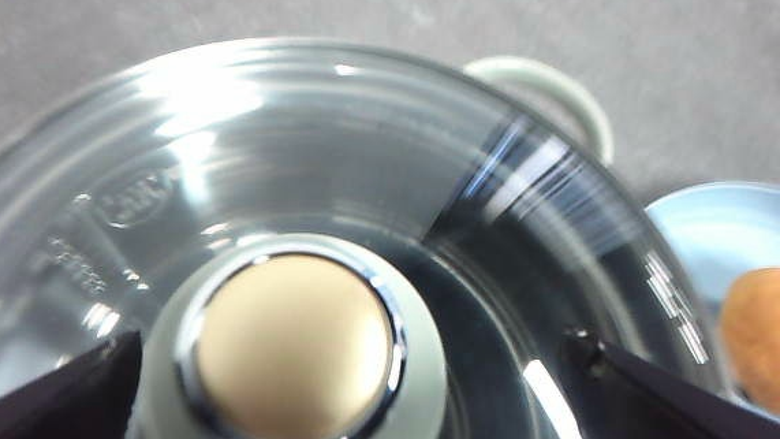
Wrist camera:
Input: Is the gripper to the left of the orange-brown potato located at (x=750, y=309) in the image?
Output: Yep.
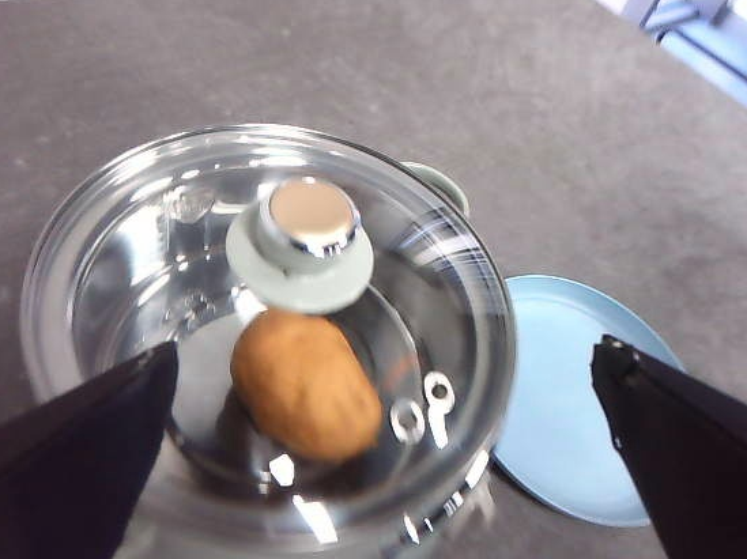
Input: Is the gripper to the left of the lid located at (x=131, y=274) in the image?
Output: Nope.
